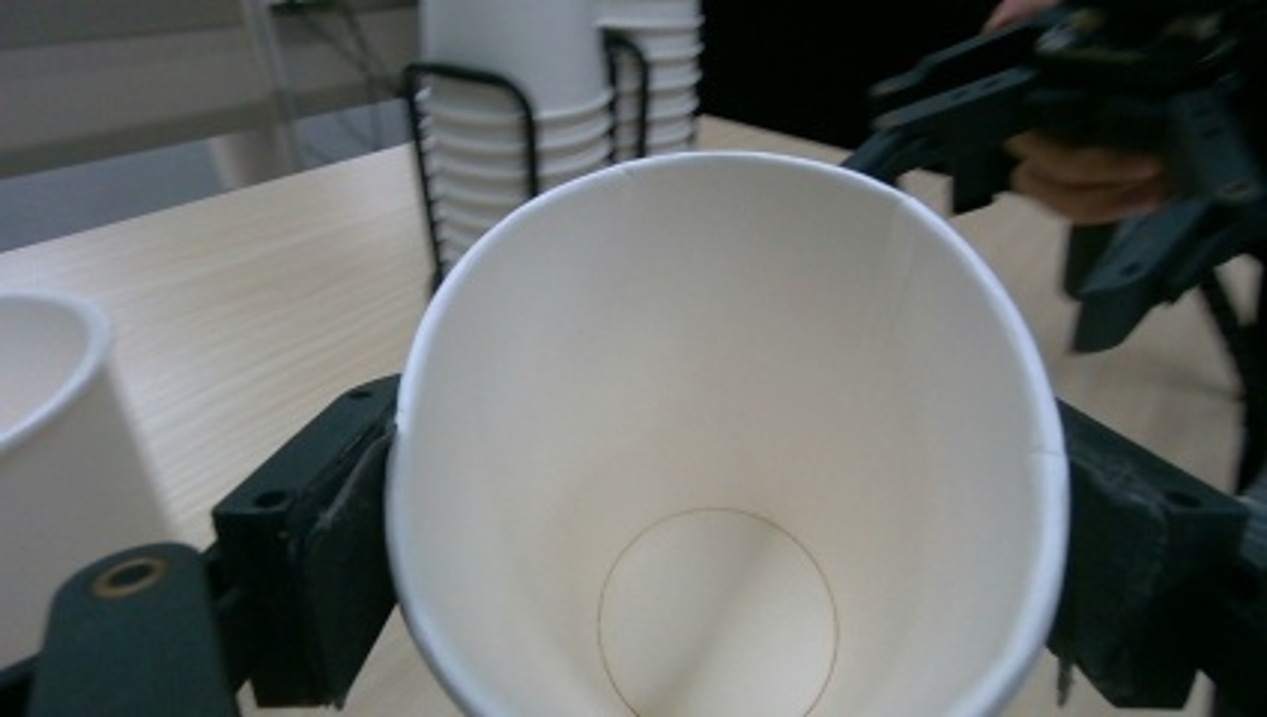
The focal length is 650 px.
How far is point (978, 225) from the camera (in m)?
0.45
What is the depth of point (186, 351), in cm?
31.3
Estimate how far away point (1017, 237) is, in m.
0.44
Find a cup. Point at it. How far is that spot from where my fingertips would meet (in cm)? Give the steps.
Where the fingertips would meet: pixel (688, 402), depth ≈ 11.4 cm
Cup: pixel (715, 449), depth ≈ 14.0 cm
Ahead = object depth - fingertip depth = 14.0 - 11.4 = 2.6 cm
Right of the fingertips ≈ 0.8 cm
Down from the fingertips ≈ 1.2 cm
Straight-line distance = sqrt(ahead^2 + right^2 + down^2) = sqrt(2.6^2 + 0.8^2 + 1.2^2) = 3.0 cm
